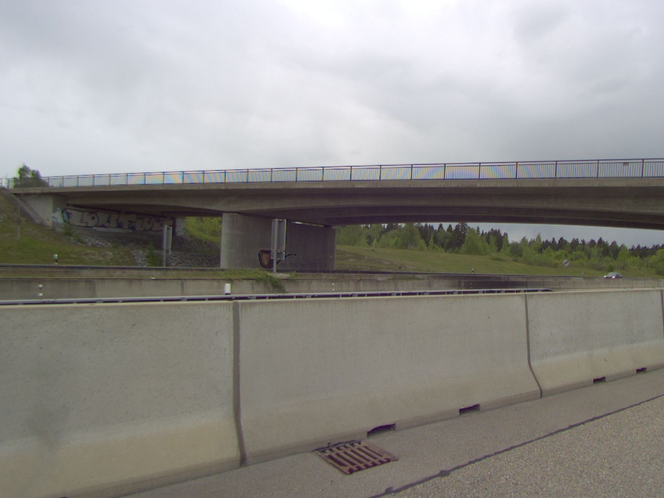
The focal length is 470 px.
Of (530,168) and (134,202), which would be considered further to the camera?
(134,202)

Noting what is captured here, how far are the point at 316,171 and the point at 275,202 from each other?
608 centimetres

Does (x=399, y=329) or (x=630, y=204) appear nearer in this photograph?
(x=399, y=329)

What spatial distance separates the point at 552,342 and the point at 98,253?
154 ft

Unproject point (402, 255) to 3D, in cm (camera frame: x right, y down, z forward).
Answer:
(1166, 99, 7698)

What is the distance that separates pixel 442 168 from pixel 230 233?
68.5ft

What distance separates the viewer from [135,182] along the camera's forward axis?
4873 centimetres

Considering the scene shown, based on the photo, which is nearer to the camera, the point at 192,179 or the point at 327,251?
the point at 192,179

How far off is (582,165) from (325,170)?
18.9 m

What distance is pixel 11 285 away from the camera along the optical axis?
18365 millimetres

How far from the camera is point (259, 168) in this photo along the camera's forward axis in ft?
135

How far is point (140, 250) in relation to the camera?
49.4 m

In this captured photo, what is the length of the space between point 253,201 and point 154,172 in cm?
1071

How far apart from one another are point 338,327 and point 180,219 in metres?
64.0

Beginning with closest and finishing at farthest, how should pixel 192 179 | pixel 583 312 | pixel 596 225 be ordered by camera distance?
1. pixel 583 312
2. pixel 596 225
3. pixel 192 179

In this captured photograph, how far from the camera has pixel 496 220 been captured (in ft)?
141

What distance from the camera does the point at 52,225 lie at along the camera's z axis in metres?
56.4

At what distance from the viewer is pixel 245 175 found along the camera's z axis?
4235 centimetres

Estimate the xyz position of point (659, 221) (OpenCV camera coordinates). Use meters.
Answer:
(24.04, -1.97, 32.32)

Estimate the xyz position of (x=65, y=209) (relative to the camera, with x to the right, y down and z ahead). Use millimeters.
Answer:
(-29621, -4164, 57019)

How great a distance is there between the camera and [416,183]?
34.0 meters

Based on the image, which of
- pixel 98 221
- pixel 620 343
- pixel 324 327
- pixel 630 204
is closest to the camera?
pixel 324 327

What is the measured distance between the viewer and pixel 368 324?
4.31 metres
